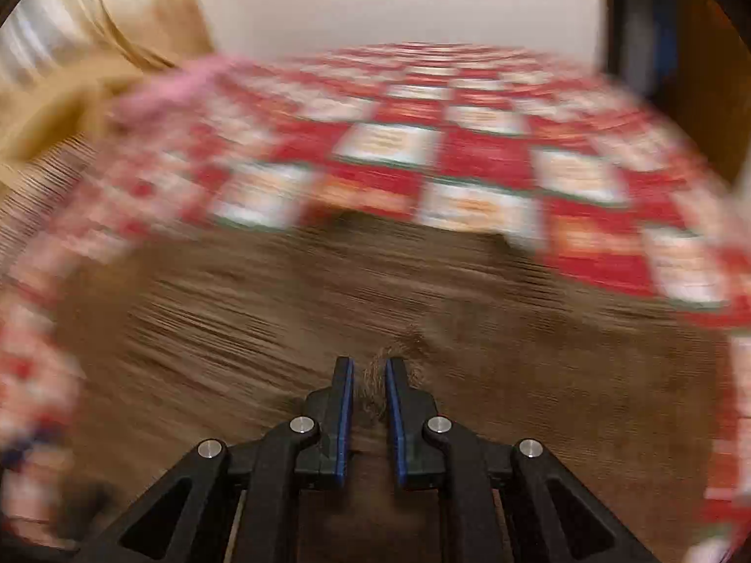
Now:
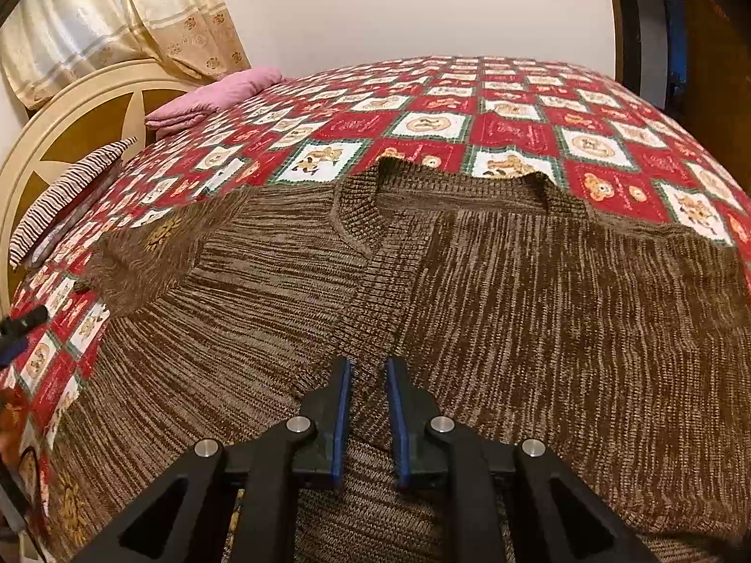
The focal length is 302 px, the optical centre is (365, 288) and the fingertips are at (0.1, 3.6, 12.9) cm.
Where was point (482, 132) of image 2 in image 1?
[445, 153]
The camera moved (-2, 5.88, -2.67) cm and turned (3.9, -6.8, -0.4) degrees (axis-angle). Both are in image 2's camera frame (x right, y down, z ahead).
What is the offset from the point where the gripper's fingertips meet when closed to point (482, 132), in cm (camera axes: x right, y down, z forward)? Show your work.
In image 1: (445, 153)
Lens distortion: too large to triangulate
Depth by eye: about 25.1 cm
Right of the camera: about 11.5 cm
Down from the camera: about -15.3 cm
Offset = (right, down, depth) - fingertips = (11.5, -15.3, 25.1) - (0.1, 3.6, 12.9) = (11.4, -18.9, 12.2) cm
Between the fingers? no
